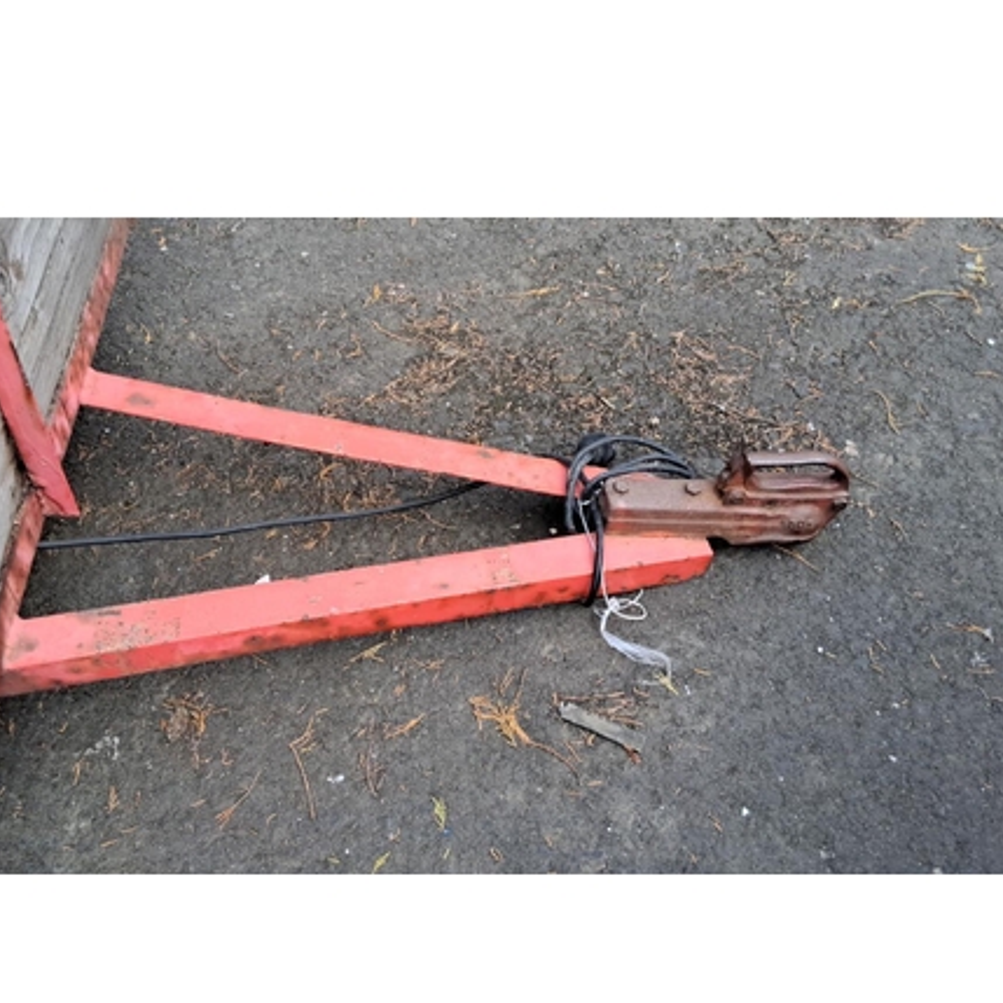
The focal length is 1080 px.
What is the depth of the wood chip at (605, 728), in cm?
285.9
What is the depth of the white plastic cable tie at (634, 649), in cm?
302.3
